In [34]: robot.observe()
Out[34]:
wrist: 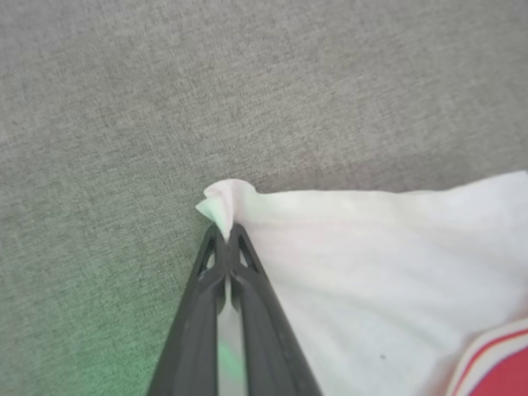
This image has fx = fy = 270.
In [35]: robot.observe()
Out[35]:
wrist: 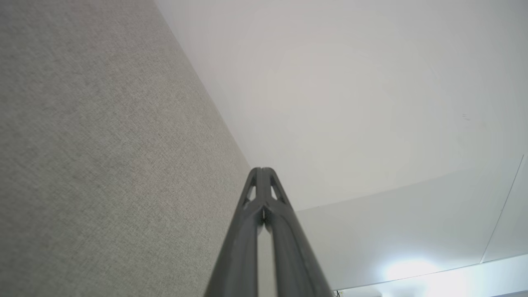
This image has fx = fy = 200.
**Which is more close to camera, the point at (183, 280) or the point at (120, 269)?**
The point at (120, 269)

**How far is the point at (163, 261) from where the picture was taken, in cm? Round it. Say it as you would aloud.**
Eighteen centimetres

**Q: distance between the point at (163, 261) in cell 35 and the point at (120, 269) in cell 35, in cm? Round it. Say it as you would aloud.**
Four centimetres

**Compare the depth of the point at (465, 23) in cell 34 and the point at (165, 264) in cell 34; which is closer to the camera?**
The point at (165, 264) in cell 34

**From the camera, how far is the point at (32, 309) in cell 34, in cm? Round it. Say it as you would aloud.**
Ten centimetres

